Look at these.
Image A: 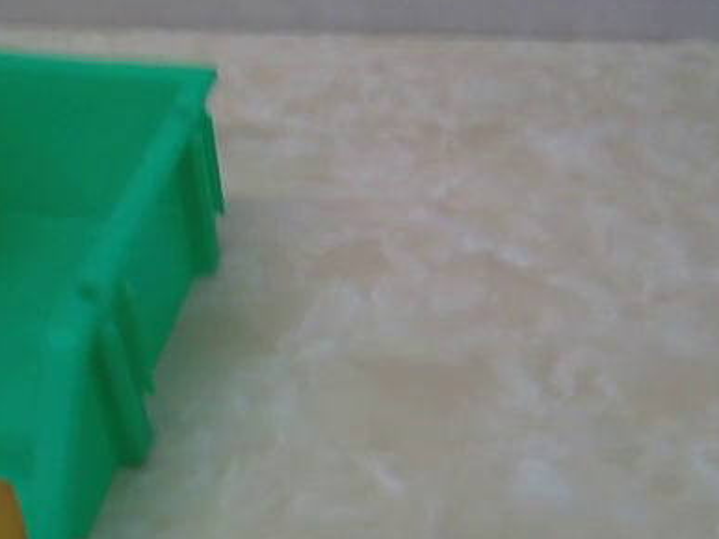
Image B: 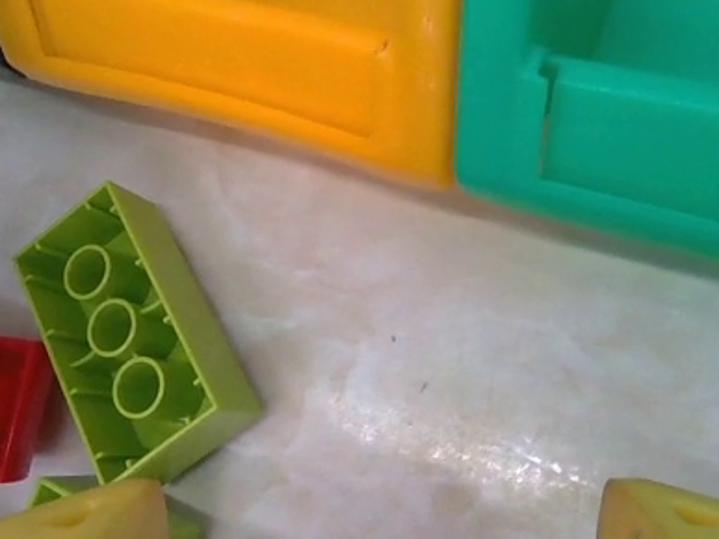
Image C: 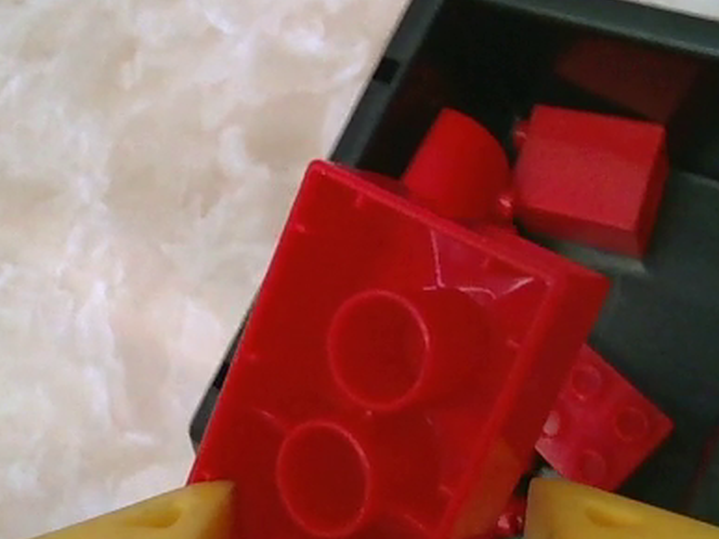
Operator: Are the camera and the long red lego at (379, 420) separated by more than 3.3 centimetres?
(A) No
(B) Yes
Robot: (B) Yes
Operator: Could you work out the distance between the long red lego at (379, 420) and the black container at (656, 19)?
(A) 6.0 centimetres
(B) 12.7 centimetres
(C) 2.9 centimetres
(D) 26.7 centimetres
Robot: (B) 12.7 centimetres
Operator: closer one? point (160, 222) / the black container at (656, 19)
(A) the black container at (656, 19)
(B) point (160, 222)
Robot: (A) the black container at (656, 19)
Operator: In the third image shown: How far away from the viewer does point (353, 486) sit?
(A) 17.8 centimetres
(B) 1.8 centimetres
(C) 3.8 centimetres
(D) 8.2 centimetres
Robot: (D) 8.2 centimetres
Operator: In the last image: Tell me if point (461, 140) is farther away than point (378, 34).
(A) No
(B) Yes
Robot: (A) No
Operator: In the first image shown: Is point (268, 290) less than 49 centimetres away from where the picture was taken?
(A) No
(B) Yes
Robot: (B) Yes
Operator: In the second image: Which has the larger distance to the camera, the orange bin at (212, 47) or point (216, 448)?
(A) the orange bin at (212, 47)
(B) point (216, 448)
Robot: (B) point (216, 448)
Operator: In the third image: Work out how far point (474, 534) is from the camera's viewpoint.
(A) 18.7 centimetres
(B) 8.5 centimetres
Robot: (B) 8.5 centimetres
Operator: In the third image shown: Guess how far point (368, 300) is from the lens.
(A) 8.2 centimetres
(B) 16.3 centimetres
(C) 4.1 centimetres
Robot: (A) 8.2 centimetres
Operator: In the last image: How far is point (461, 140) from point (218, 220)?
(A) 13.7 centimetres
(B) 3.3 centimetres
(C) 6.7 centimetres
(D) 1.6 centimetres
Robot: (A) 13.7 centimetres
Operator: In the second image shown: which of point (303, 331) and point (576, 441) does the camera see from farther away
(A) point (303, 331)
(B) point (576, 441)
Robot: (A) point (303, 331)
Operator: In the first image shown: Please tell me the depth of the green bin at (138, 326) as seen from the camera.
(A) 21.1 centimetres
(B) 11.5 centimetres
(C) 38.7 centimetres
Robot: (A) 21.1 centimetres
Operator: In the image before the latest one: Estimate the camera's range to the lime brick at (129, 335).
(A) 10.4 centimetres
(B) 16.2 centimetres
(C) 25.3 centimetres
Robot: (B) 16.2 centimetres
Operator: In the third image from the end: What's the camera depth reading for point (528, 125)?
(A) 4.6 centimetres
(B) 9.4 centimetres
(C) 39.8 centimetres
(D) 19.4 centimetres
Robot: (C) 39.8 centimetres
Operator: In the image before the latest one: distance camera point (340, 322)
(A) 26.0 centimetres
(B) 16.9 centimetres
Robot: (B) 16.9 centimetres
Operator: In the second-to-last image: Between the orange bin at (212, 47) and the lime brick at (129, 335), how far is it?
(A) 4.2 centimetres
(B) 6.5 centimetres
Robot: (B) 6.5 centimetres
